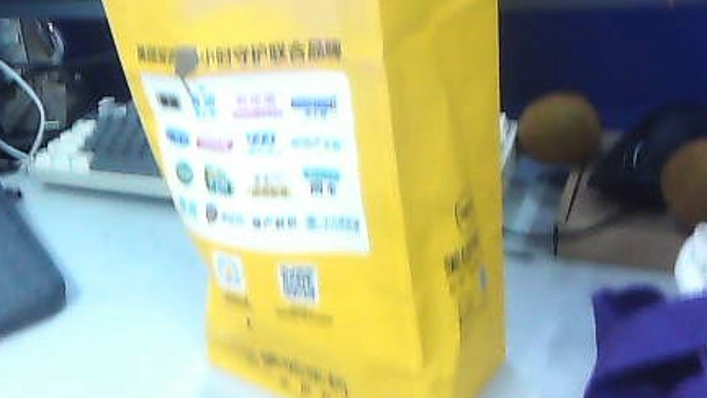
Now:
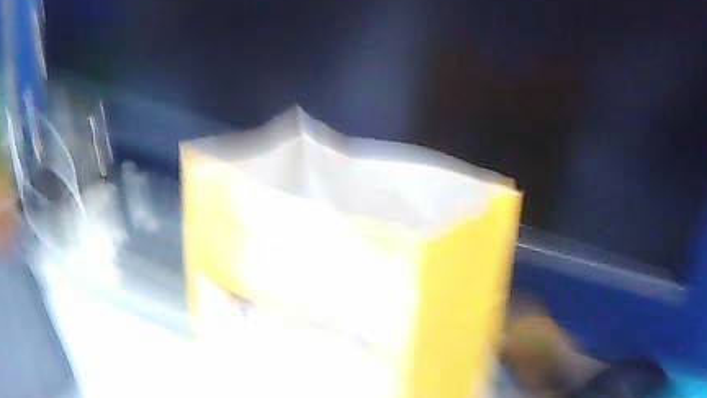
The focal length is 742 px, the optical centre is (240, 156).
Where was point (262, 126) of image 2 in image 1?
out of view
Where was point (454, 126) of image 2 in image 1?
out of view
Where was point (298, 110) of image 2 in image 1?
out of view
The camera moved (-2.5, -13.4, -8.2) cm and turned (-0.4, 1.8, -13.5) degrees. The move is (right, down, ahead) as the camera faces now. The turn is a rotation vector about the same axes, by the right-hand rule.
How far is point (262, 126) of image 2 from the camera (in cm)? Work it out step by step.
Same point in image 1: out of view, so can't triangulate
Estimated depth ≈ 67.8 cm
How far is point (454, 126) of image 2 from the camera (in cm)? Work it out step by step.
Same point in image 1: out of view, so can't triangulate
Estimated depth ≈ 58.6 cm
